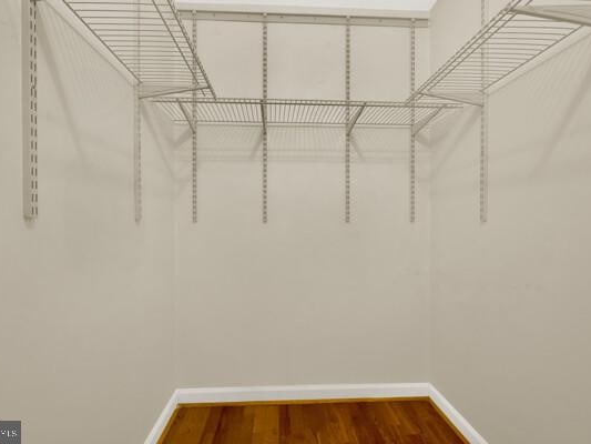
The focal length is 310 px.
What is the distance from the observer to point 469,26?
5.29ft

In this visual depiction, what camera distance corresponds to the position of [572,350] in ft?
3.54

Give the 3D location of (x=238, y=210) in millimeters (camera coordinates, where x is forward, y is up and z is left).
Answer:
(1887, 71, 344)

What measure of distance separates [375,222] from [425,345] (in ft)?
2.73

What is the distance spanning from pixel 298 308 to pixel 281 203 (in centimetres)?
65

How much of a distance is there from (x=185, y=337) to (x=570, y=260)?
6.07ft

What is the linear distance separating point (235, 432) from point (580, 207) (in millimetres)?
1779

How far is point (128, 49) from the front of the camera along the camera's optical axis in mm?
1313

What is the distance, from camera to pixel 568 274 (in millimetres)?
1093

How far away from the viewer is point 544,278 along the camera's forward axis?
1179 millimetres

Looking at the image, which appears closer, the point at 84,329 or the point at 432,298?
the point at 84,329

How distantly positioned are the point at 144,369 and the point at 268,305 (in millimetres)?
735

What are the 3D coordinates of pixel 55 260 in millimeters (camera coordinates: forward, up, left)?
(883, -111, 695)

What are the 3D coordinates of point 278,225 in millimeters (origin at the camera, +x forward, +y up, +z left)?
(1911, -23, 104)

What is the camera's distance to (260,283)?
1.91m

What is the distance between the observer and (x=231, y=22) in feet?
6.10

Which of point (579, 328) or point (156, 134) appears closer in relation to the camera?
point (579, 328)

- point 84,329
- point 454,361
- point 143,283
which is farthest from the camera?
point 454,361

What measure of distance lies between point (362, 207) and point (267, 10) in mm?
1299

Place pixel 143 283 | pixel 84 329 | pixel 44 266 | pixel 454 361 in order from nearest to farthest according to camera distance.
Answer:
pixel 44 266 → pixel 84 329 → pixel 143 283 → pixel 454 361

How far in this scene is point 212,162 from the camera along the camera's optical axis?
1867 mm

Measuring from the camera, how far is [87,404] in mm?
1024

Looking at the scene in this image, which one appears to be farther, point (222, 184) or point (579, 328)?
point (222, 184)
